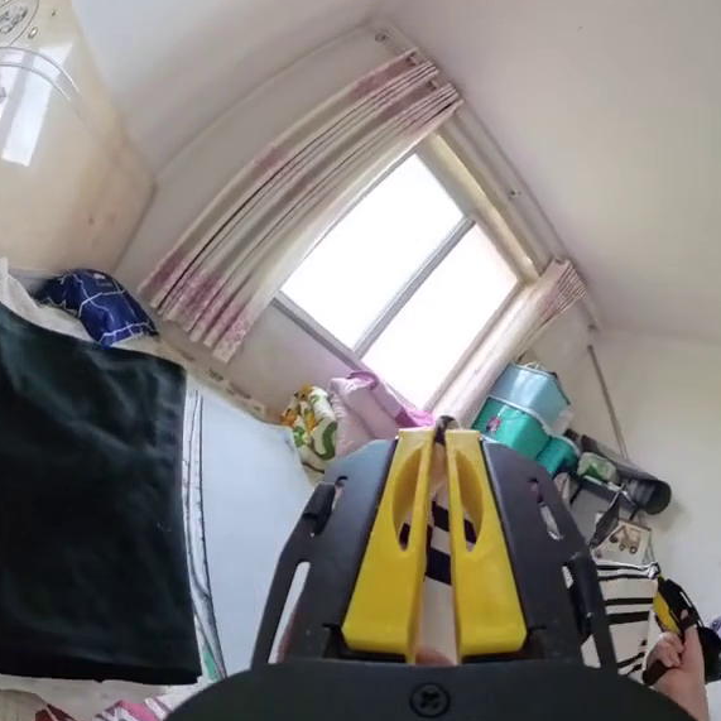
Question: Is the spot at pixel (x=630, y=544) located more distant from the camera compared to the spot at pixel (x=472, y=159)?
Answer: No.

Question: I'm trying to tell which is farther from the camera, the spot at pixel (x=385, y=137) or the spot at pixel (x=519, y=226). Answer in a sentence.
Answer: Between the spot at pixel (x=519, y=226) and the spot at pixel (x=385, y=137), the one that lies farther from the camera is the spot at pixel (x=519, y=226).

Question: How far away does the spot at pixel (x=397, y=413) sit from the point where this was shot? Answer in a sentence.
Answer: From where the picture was taken, the spot at pixel (x=397, y=413) is about 6 ft away.

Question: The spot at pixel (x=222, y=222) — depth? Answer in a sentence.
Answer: Measured from the camera, the spot at pixel (x=222, y=222) is 6 ft away.

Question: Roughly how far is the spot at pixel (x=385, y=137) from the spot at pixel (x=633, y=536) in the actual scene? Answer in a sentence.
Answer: The 3D distance between the spot at pixel (x=385, y=137) and the spot at pixel (x=633, y=536) comes to 10 ft.

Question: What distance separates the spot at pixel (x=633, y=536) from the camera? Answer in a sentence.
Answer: The photo places the spot at pixel (x=633, y=536) at a depth of 6 ft.

